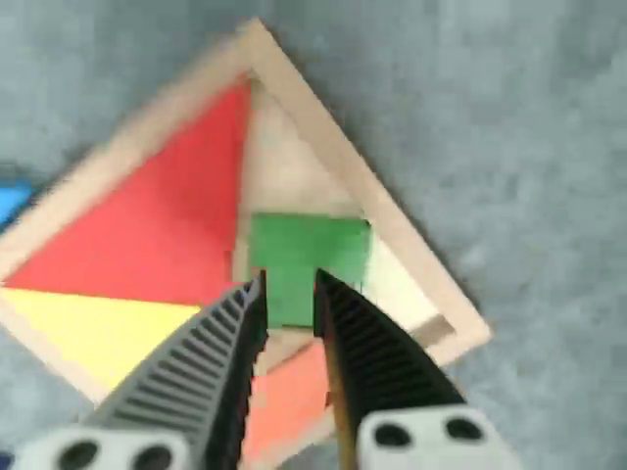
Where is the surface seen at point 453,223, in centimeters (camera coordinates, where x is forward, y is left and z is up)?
(13.3, -4.5, 0.2)

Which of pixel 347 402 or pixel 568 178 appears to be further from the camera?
pixel 568 178

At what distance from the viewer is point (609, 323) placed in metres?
0.15

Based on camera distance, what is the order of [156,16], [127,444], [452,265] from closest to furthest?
[127,444]
[156,16]
[452,265]

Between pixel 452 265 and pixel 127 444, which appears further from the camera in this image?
pixel 452 265

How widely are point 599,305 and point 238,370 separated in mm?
121

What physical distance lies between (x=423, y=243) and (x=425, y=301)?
23mm

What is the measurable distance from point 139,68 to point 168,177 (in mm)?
29

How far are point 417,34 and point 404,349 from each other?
77mm

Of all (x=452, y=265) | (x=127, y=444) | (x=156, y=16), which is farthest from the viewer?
(x=452, y=265)

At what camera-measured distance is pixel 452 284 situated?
13.5cm

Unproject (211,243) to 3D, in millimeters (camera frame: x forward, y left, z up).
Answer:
(130, 27, -4)

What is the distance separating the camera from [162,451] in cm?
7.0

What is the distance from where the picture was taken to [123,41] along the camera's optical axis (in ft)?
0.38

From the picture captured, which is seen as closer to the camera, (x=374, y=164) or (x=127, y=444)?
(x=127, y=444)

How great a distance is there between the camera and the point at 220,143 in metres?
0.12

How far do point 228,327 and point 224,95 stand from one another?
5.8cm

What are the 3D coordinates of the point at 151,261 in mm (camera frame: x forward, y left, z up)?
(133, 45, -10)

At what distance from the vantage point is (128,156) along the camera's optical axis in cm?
12.0

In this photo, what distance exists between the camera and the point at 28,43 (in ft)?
0.38

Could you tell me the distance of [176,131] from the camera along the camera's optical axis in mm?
117

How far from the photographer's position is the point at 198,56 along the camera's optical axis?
0.12 m

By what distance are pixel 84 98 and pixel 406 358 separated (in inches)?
4.14
